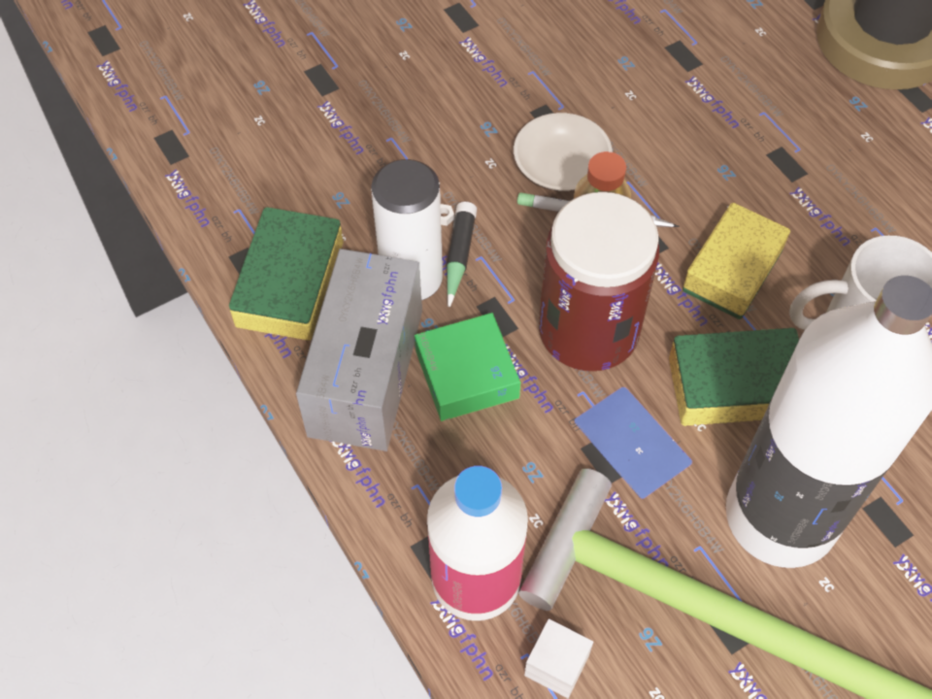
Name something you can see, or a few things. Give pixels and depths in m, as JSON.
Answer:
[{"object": "can", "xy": [410, 217], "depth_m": 0.932}, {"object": "sponge", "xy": [729, 373], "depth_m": 0.965}]

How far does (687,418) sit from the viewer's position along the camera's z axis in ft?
3.179

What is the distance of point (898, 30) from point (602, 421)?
48.4cm

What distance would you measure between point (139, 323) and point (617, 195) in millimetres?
1227

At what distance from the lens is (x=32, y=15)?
1.212 meters

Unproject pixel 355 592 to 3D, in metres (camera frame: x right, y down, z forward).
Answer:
(-0.158, 0.348, 1.736)

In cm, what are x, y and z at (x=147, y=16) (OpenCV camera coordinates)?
(-31.9, -33.3, 121.1)

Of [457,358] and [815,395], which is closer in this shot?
[815,395]

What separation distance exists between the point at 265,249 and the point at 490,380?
227 millimetres

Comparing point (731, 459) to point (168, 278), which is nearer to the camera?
point (731, 459)

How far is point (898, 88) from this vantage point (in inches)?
45.54

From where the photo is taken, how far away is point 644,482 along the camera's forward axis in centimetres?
95.5

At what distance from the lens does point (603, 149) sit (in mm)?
1107

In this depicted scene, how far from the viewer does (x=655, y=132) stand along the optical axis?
3.726 ft

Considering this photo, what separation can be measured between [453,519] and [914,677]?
0.367 metres

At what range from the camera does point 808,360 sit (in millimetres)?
734

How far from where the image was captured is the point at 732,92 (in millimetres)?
1161

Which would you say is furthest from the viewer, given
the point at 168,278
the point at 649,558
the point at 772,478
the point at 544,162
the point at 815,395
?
the point at 168,278
